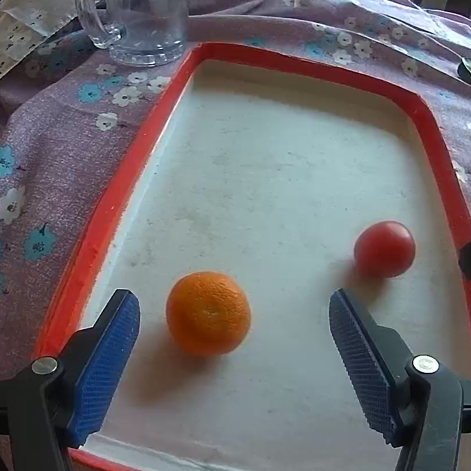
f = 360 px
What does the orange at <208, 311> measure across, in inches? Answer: approximately 1.3 inches
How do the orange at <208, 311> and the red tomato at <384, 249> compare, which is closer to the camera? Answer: the orange
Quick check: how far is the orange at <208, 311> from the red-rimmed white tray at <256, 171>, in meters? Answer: approximately 0.117 meters
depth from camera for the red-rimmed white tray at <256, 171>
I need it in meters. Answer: approximately 0.229 meters
